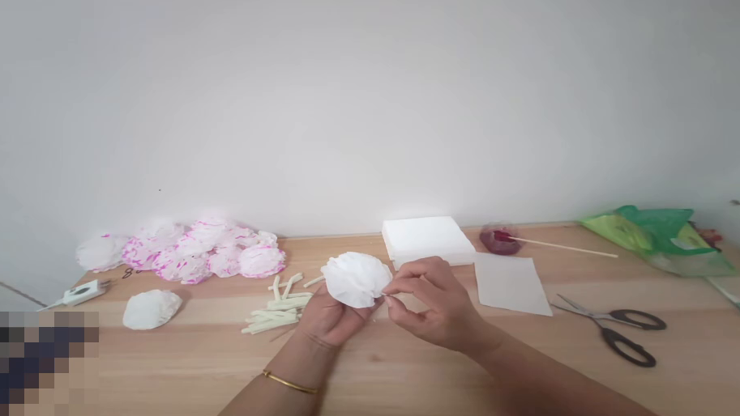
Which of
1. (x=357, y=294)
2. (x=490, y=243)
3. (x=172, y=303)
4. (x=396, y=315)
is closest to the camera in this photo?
(x=396, y=315)

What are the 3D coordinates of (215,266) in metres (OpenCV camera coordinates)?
(-0.291, 0.146, 0.443)

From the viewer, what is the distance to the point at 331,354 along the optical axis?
12.47 inches

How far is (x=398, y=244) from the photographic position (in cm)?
49.2

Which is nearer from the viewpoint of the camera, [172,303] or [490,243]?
[172,303]

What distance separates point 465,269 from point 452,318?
22.7 cm

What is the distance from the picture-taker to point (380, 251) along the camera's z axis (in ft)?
1.687

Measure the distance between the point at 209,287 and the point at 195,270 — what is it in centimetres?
5.0

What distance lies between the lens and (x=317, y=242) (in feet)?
1.734

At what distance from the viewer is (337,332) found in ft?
1.053

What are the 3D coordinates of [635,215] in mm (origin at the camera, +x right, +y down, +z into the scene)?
(441, 15, 518)

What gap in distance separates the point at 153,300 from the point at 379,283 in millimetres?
382

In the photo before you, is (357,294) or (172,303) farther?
(172,303)

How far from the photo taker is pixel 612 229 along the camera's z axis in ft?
1.797

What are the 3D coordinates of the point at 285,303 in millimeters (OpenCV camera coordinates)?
(-139, 205, 403)

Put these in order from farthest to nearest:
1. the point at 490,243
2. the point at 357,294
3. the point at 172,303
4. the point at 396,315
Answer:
the point at 490,243 → the point at 172,303 → the point at 357,294 → the point at 396,315

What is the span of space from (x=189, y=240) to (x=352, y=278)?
0.333 m

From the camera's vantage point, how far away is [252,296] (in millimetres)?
419

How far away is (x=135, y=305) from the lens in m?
0.361

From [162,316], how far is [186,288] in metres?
0.070

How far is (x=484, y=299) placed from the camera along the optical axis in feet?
1.424

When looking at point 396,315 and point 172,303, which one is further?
point 172,303

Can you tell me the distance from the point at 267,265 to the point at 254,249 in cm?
4.9
